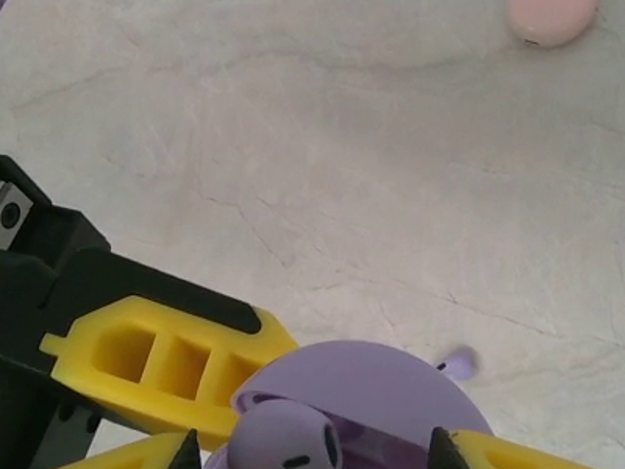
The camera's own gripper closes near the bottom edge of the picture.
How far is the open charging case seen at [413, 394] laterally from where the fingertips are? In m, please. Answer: right by 0.016m
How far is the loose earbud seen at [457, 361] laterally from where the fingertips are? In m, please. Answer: right by 0.084m
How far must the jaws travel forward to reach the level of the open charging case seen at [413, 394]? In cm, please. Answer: 0.9cm
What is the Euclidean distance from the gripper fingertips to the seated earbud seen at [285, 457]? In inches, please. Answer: 0.2in
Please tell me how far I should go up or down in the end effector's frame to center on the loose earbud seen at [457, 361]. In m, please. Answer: down by 0.147m
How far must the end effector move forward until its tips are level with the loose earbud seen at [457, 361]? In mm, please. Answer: 212mm
